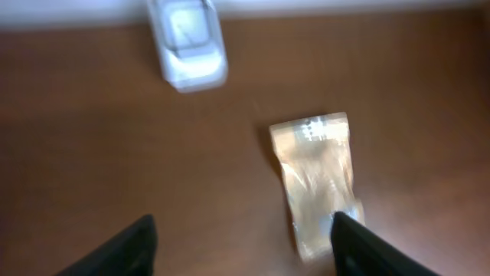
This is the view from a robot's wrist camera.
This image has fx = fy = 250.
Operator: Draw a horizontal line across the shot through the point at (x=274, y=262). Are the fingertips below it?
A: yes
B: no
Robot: B
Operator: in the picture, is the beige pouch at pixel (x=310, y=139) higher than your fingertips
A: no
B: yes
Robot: B
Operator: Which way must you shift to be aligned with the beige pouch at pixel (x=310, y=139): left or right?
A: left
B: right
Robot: B
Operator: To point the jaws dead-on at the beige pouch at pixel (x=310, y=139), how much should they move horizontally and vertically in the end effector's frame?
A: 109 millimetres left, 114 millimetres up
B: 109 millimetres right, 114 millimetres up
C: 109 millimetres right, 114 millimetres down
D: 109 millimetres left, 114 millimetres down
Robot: C
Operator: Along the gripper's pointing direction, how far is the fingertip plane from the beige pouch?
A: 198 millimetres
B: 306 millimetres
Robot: B
